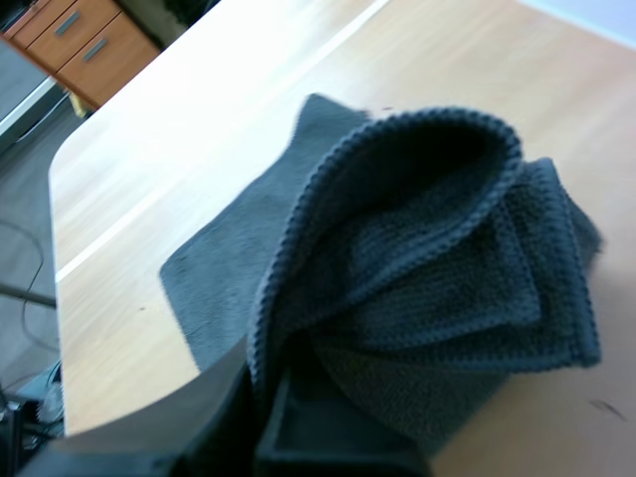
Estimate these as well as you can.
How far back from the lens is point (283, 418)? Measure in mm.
62 mm
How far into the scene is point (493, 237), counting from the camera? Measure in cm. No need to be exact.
10 cm
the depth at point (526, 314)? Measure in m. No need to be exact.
0.10 m
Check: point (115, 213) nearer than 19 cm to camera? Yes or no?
no
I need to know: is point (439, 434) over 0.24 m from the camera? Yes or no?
no
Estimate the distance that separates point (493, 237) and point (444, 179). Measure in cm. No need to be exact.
2 cm
